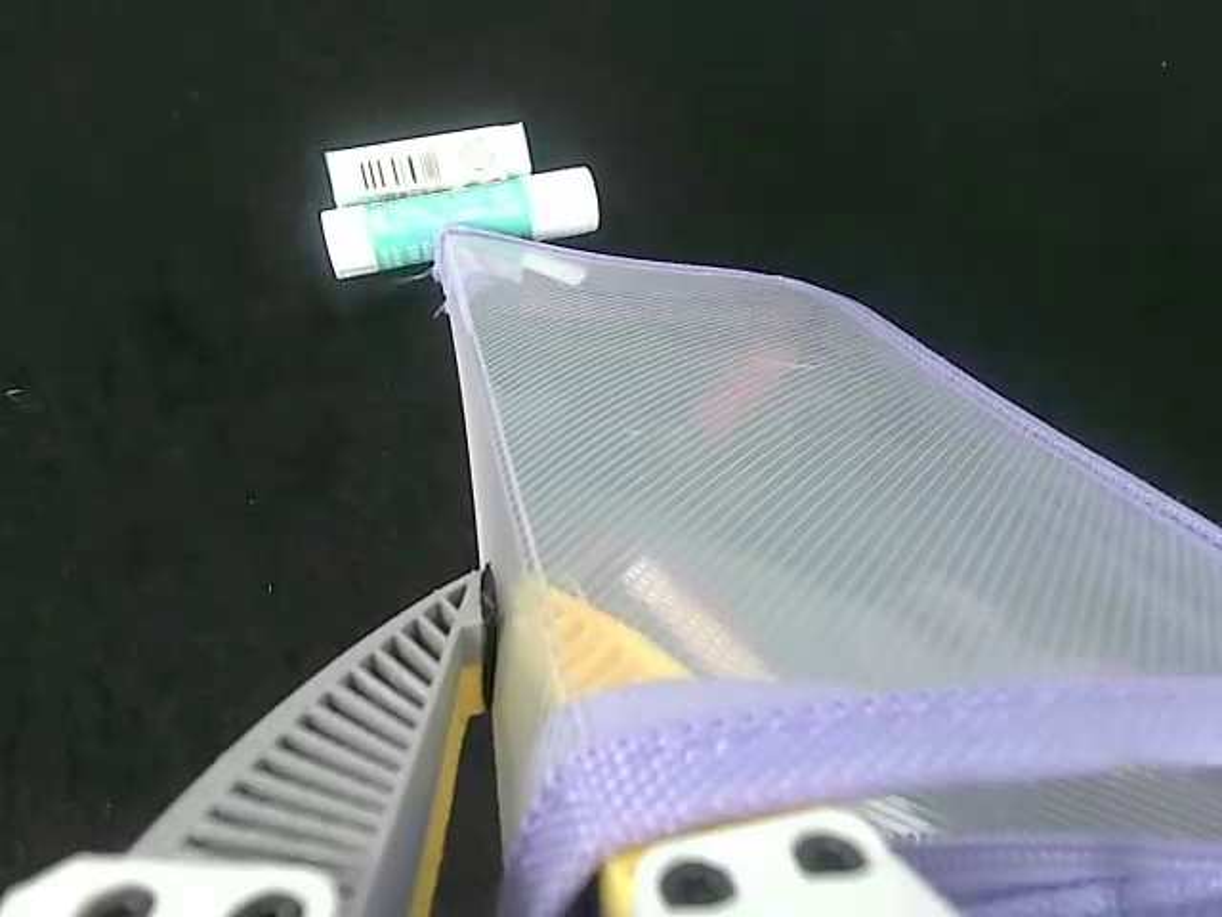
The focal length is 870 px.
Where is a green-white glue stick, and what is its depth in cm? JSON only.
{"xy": [554, 205], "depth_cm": 26.5}
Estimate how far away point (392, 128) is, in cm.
28.1
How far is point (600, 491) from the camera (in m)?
0.21
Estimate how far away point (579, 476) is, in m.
0.21
